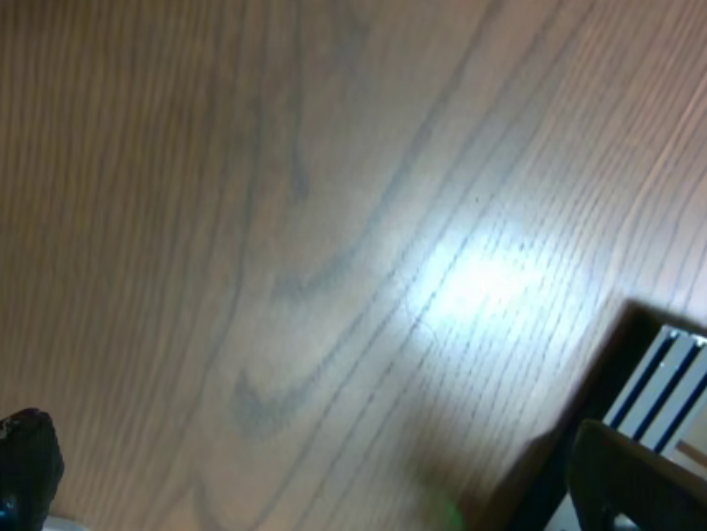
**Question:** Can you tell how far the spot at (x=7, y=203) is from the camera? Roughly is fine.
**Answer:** around 9 inches

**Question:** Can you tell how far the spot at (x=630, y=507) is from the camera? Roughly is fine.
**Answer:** around 3 inches

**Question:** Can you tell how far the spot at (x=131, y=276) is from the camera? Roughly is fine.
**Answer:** around 10 inches

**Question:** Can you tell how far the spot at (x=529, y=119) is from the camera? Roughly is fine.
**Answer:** around 11 inches

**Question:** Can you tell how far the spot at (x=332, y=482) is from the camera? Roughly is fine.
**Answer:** around 13 inches

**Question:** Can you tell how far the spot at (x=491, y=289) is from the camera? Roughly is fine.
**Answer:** around 12 inches

